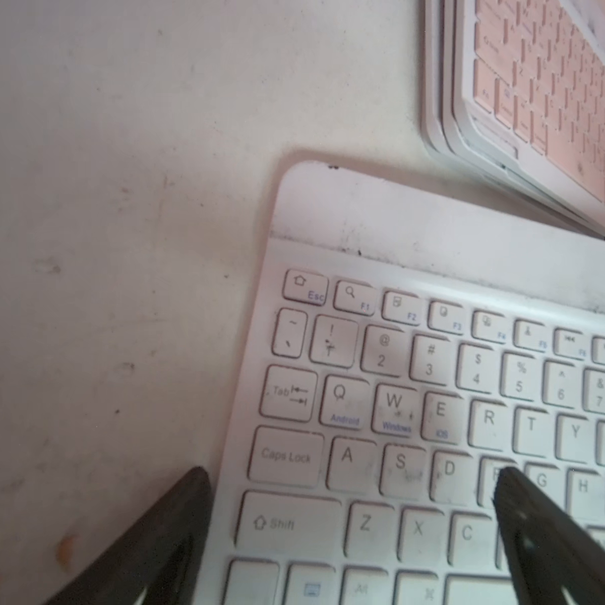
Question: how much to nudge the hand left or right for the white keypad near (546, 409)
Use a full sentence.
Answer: Centering the tool tip on the white keypad near (546, 409) calls for a sideways translation of 7 centimeters right.

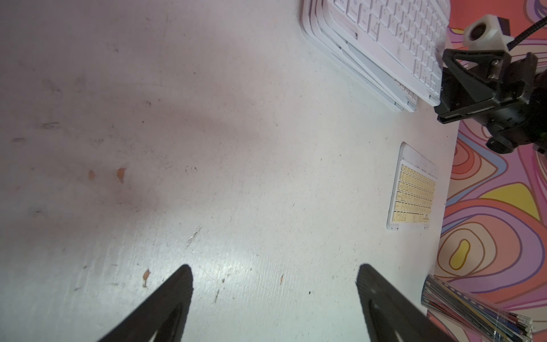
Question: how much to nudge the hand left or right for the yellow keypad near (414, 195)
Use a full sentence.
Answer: Centering the tool tip on the yellow keypad near (414, 195) calls for a sideways translation of 29 centimeters right.

